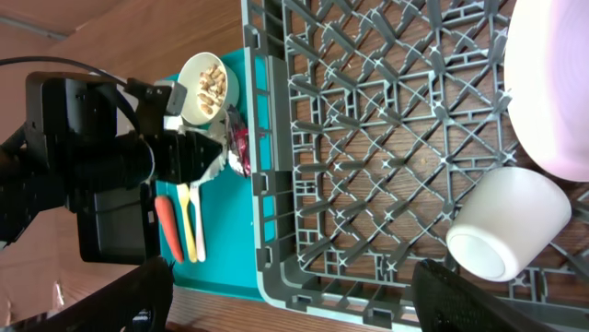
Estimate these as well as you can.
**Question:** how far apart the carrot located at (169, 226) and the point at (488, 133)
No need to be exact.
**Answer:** 54 centimetres

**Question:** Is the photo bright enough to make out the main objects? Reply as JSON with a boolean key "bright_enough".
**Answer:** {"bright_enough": true}

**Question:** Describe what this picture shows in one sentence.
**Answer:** A grey dish rack holding a white cup and a pale pink dish stands on a wooden surface beside a turquoise tray with a small bowl of food, a wrapper and utensils, with black robotic hardware at the left.

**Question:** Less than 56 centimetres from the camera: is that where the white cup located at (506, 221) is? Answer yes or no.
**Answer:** yes

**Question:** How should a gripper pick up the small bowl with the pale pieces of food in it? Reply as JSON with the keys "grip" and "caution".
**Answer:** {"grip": "hold it gently by the rim or sides", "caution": "keep it level so the contents don't spill"}

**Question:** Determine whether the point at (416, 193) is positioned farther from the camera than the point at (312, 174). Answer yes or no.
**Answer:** no

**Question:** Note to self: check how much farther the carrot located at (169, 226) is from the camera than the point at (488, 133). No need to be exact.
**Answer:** 26 centimetres

